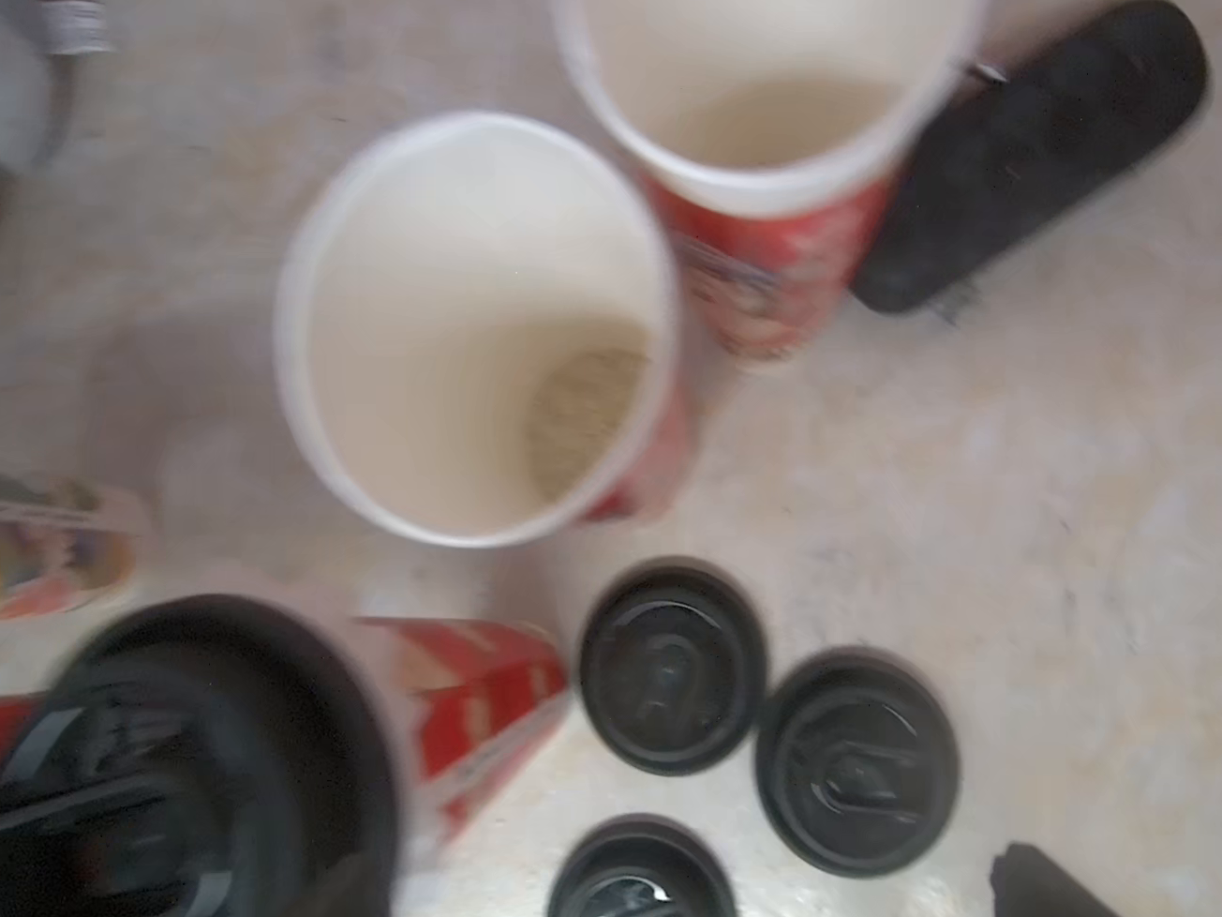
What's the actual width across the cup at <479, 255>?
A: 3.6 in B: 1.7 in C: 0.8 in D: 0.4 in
A
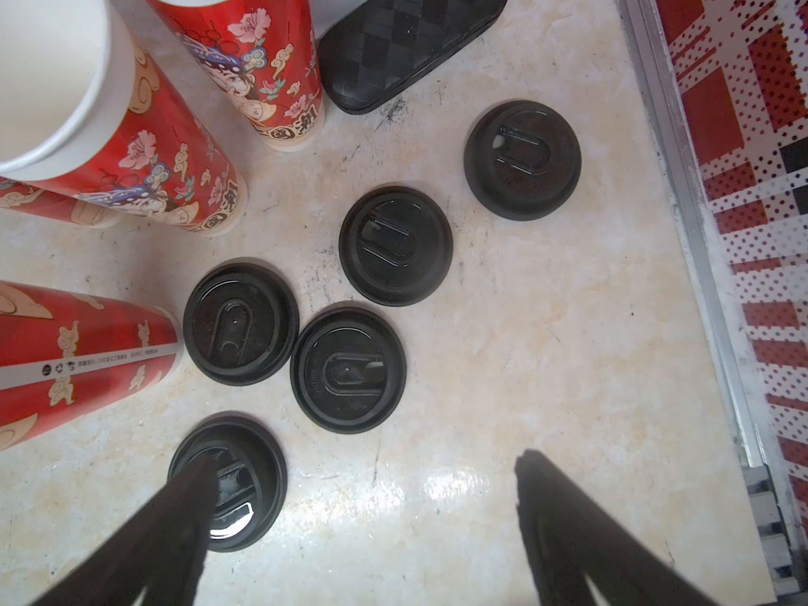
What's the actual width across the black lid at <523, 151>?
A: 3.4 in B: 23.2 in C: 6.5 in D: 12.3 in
A
